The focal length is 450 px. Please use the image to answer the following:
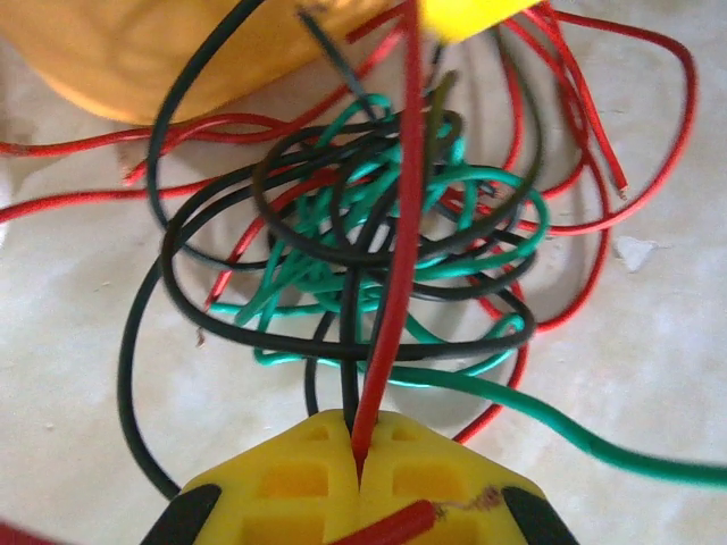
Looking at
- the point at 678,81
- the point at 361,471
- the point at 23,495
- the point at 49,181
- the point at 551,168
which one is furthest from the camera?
the point at 678,81

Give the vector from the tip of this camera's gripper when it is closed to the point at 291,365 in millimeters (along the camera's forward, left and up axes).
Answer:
(39, 20, 8)

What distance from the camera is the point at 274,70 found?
0.15m

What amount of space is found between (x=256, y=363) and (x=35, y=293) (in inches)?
2.69

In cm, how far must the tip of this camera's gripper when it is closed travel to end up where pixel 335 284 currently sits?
4.1

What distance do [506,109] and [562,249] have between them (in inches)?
2.30

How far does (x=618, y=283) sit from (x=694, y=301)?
0.093 ft

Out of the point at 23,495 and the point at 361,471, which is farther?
the point at 23,495

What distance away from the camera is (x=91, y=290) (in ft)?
0.43

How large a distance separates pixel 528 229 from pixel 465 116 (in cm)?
5.1

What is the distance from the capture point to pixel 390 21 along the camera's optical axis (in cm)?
17.2

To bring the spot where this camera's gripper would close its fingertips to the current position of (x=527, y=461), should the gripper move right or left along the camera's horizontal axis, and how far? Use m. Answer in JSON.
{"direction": "right", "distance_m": 0.050}

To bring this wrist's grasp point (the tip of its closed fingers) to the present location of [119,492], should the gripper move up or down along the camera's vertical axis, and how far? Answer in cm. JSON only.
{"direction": "down", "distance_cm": 2.3}

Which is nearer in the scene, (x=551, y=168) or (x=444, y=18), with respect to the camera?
(x=444, y=18)

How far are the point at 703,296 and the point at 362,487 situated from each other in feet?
0.50

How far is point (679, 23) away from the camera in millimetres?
195

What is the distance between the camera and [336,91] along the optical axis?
0.529 ft

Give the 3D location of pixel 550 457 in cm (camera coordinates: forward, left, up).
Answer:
(13.3, -5.8, -5.4)

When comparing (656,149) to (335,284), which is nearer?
(335,284)

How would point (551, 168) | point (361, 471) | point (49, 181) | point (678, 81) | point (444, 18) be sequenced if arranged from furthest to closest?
point (678, 81) > point (551, 168) > point (49, 181) > point (444, 18) > point (361, 471)

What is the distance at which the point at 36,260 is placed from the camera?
13.3 centimetres

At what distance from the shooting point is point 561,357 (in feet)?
0.47

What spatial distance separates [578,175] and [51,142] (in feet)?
0.60

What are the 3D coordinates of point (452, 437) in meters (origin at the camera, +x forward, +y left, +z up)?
(0.132, -0.029, -0.048)

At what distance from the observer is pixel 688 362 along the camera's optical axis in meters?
0.15

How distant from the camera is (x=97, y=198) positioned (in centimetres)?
14.1

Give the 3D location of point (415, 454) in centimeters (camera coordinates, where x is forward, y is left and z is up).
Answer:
(7.3, -1.0, -2.9)
